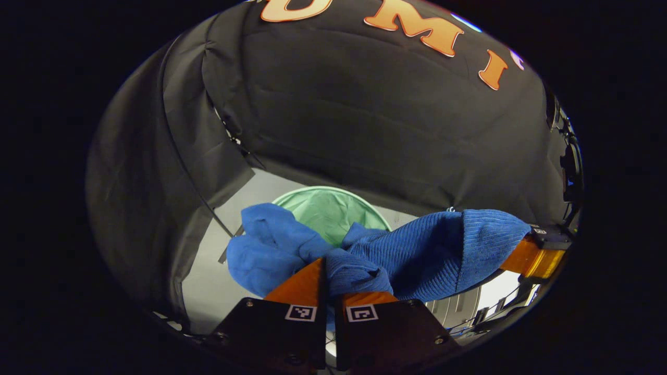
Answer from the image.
Question: Now find how far pixel (232,214) is from pixel (378,125). In inches, please.
Answer: 38.3

Question: Please give distance of pixel (366,142) from pixel (447,193). In inches, please.
Answer: 26.6

Question: Which is farther away in this picture, pixel (469,137) or pixel (232,214)?
Answer: pixel (232,214)

Question: Farther one, pixel (366,142) or pixel (406,200)?
Answer: pixel (406,200)

Question: Say the depth of pixel (248,103). In inches, please.
Answer: 24.5

